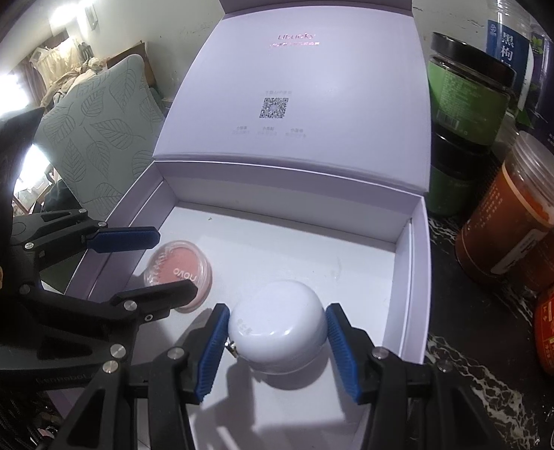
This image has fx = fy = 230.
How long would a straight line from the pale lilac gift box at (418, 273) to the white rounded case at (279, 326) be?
80 millimetres

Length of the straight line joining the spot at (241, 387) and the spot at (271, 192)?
140 millimetres

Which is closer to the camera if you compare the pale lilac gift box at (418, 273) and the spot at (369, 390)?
the spot at (369, 390)

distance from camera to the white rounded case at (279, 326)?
92 millimetres

